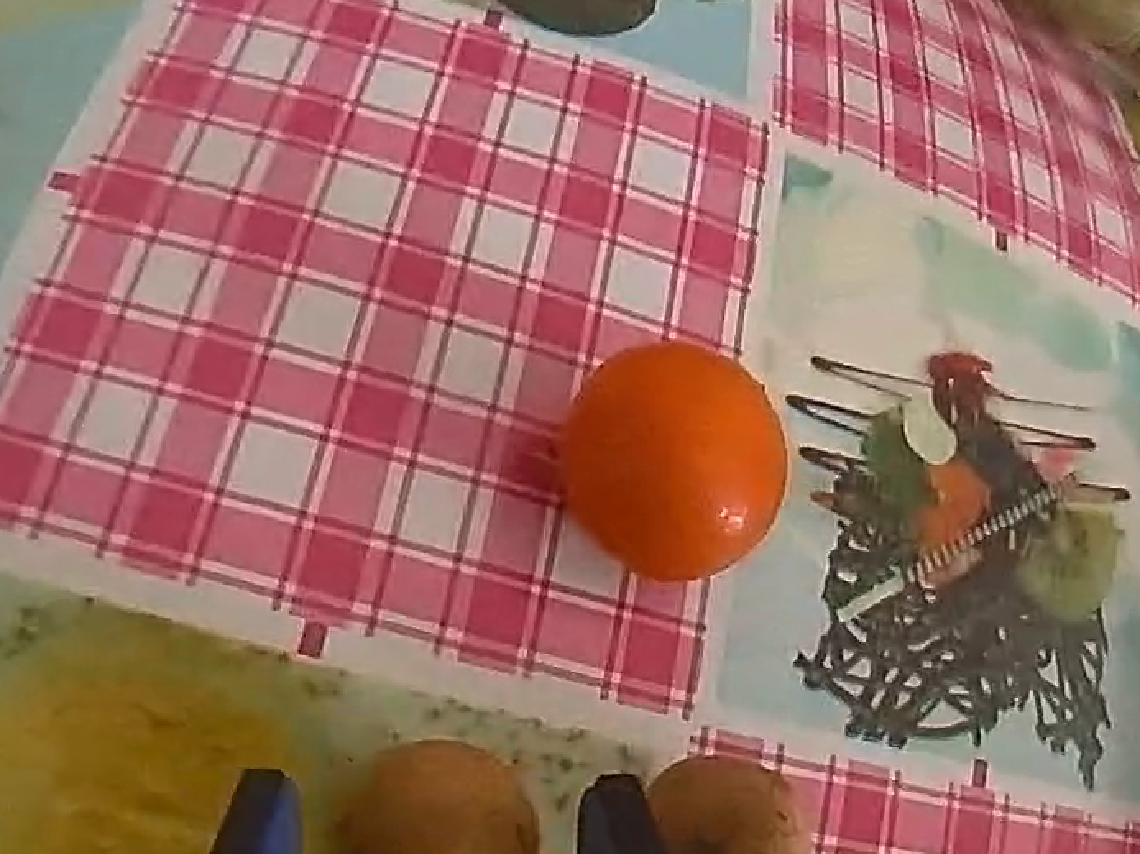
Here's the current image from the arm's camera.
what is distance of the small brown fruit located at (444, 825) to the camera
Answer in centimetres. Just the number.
12
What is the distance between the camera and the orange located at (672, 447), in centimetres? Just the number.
14
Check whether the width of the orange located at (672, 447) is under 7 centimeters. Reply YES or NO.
YES
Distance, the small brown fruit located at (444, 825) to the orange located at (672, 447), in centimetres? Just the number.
6
